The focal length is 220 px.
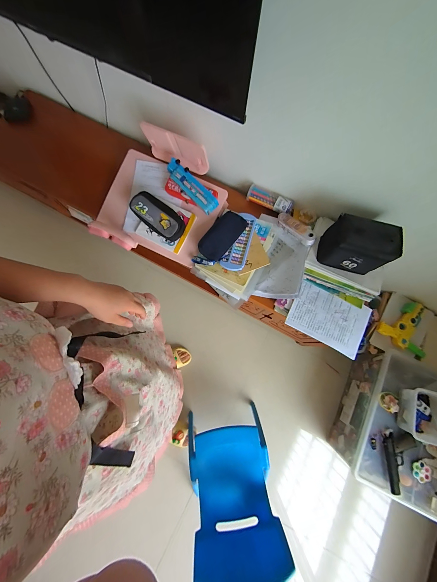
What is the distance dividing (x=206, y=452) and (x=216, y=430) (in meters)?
0.093

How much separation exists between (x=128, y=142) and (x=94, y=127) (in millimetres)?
182

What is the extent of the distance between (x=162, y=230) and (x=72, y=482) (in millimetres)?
746

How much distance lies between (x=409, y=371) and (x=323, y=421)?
0.504m

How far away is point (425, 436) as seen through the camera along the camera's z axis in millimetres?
883

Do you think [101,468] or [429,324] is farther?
[429,324]

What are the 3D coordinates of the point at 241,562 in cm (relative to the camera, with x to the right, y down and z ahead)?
(6.8, 81.1, 67.1)

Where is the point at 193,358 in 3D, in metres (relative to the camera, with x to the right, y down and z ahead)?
(-0.149, 0.409, 1.352)

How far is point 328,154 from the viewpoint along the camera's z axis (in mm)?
920

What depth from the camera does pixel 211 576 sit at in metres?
0.651

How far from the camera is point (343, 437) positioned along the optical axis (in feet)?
3.483

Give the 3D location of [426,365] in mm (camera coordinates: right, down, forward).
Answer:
(943, 340, 1020)

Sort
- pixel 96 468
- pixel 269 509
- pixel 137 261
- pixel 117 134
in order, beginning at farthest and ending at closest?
1. pixel 137 261
2. pixel 117 134
3. pixel 269 509
4. pixel 96 468

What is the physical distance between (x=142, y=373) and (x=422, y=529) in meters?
1.761

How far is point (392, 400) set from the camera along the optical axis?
3.079 ft

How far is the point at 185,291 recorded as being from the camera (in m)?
1.386

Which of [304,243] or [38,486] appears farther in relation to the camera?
[304,243]

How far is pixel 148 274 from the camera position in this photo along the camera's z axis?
4.540ft

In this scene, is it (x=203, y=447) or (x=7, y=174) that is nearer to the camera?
(x=203, y=447)

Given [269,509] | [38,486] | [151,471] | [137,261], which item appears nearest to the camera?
[38,486]

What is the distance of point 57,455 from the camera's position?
0.695 ft

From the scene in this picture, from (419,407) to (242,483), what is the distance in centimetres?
77.2

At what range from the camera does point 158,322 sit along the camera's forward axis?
0.814 meters
